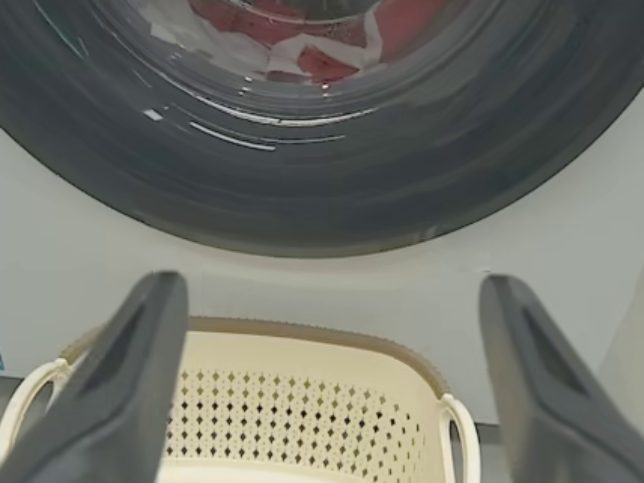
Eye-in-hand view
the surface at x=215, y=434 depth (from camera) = 24.1 inches.
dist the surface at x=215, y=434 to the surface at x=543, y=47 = 15.6 inches.
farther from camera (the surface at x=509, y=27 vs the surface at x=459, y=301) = The surface at x=459, y=301.
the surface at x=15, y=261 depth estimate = 22.8 inches.
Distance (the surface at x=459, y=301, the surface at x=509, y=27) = 8.7 inches.
